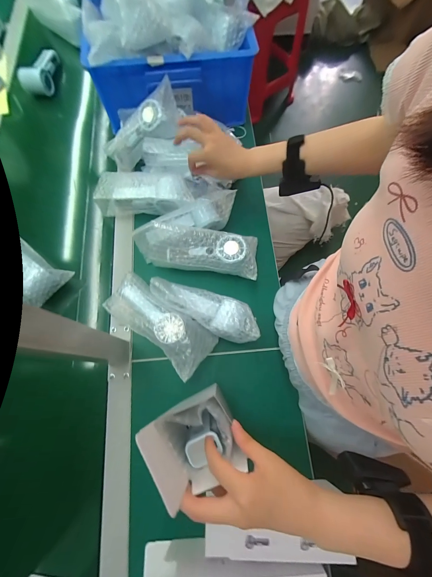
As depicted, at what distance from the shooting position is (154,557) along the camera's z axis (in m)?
0.379

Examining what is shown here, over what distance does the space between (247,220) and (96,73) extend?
0.403 m

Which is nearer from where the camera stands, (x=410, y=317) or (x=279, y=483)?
(x=410, y=317)

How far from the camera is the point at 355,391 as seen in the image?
0.271m

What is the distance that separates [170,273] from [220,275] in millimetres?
108

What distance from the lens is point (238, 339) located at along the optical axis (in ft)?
1.438

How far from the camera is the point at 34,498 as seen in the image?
537 millimetres

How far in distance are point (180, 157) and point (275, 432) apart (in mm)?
551

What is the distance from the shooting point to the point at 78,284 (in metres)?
0.564

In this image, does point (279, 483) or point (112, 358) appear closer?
point (279, 483)

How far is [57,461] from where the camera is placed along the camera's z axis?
0.609 m

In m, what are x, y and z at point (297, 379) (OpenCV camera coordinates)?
(0.123, 0.136, 0.383)

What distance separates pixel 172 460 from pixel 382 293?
256 mm

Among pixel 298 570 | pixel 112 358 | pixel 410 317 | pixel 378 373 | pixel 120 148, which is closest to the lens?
pixel 410 317

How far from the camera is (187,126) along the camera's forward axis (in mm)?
423

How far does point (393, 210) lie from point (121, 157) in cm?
56.2

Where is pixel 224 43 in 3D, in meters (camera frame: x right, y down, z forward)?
(0.018, -0.509, 0.530)

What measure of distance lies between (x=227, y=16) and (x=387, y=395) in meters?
0.699

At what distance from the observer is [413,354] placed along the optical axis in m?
0.165

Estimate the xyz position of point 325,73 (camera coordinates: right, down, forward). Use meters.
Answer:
(0.858, -1.676, 1.998)

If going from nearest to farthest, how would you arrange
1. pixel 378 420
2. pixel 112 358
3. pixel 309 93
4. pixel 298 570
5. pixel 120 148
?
pixel 378 420 < pixel 298 570 < pixel 112 358 < pixel 120 148 < pixel 309 93

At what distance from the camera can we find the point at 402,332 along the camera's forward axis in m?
0.170

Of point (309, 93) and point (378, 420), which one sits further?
point (309, 93)
